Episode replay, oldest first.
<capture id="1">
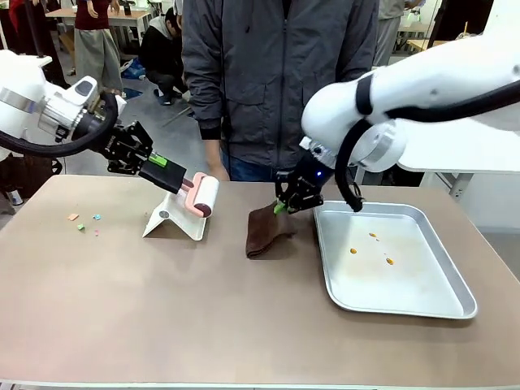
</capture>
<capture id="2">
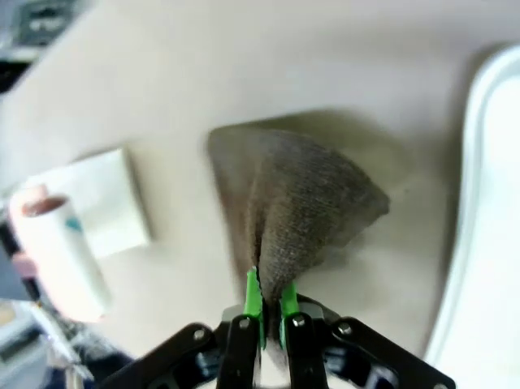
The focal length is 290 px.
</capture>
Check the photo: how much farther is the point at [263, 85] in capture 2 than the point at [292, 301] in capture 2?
roughly 2.8 inches

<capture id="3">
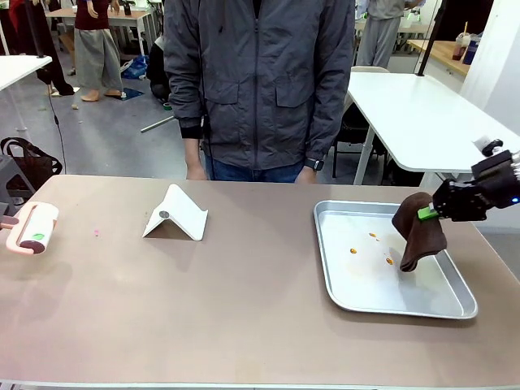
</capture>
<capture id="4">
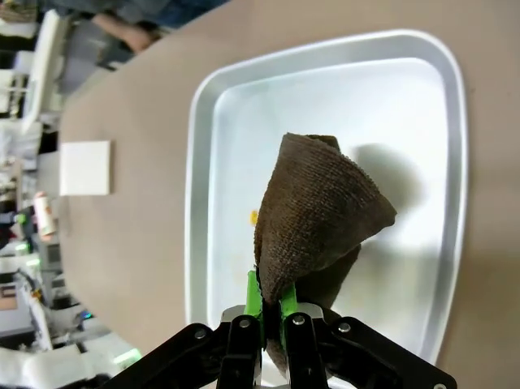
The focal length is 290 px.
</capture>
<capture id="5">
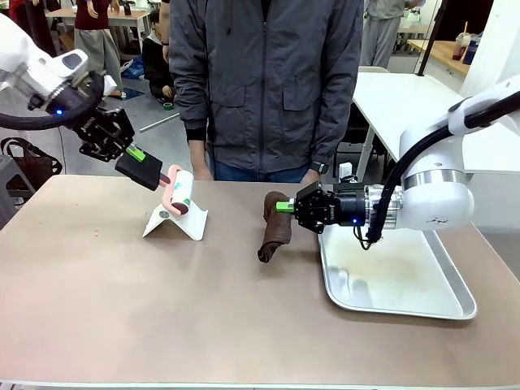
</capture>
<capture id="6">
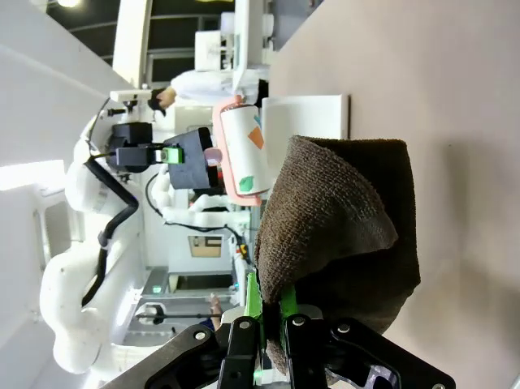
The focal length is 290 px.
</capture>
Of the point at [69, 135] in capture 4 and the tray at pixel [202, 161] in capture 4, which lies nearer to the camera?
the tray at pixel [202, 161] in capture 4

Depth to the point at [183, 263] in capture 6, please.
roughly 216.4 inches

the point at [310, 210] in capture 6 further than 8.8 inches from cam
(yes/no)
no

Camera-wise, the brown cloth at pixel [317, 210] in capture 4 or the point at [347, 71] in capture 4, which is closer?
the brown cloth at pixel [317, 210] in capture 4

